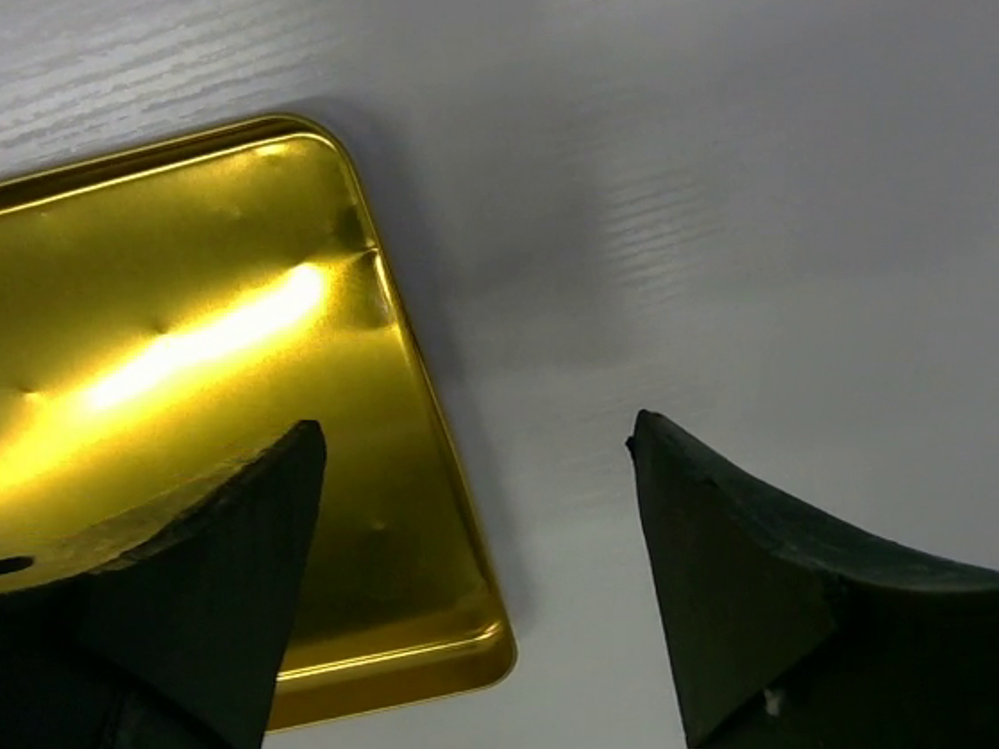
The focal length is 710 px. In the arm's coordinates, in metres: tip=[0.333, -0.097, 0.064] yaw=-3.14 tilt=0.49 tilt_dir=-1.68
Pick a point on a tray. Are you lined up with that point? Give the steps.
Tray: at (147, 308)
Spot straight below the gripper: (472, 356)
Offset right in the picture ~ -0.079 m
Offset up in the picture ~ 0.017 m
Picture right, in the arm's axes = (cos(yaw), sin(yaw)) = (cos(-3.14), sin(-3.14)) = (-1.000, -0.002)
Picture up, in the arm's axes = (-sin(yaw), cos(yaw)) = (0.002, -1.000)
Move = offset right * picture right + offset up * picture up = -0.079 * (-1.000, -0.002) + 0.017 * (0.002, -1.000) = (0.079, -0.017) m
Goal = tip + move = (0.333, -0.097) + (0.079, -0.017) = (0.412, -0.114) m
Length of the move = sqrt(0.079**2 + (-0.017)**2) = 0.081 m
Lined up (within 0.02 m)? 0.081 >= 0.02, so no
